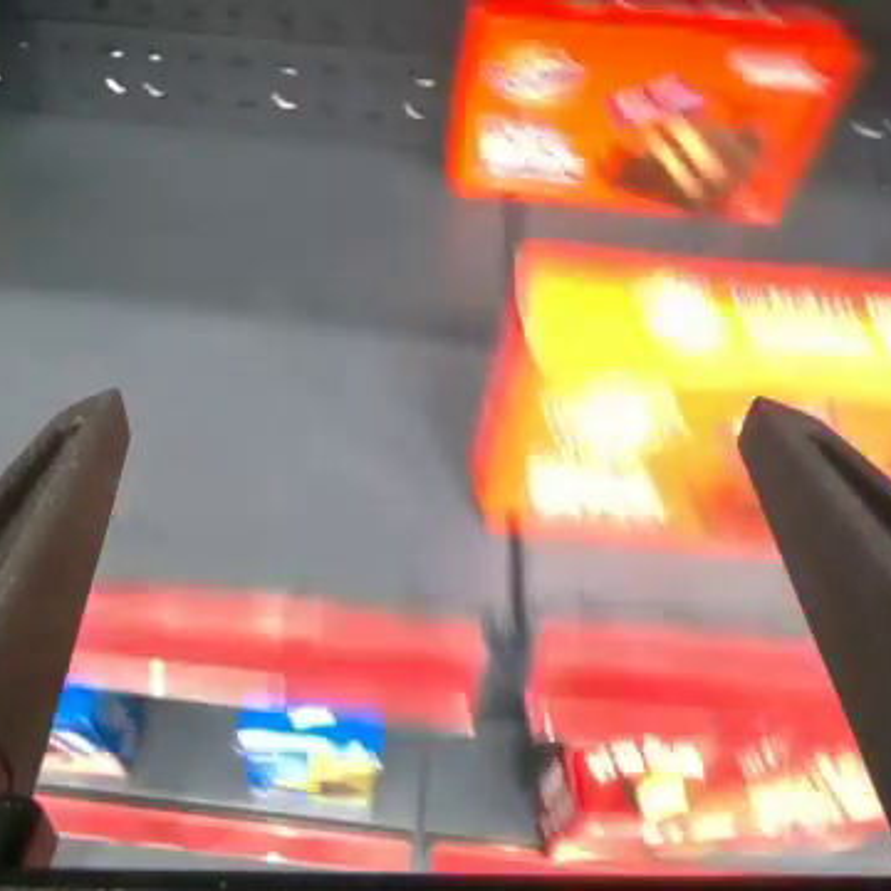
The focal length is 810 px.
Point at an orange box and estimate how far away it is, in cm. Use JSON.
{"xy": [652, 107], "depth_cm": 40.0}
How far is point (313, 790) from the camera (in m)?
0.60
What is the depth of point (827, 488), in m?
0.10
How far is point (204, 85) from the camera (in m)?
0.45
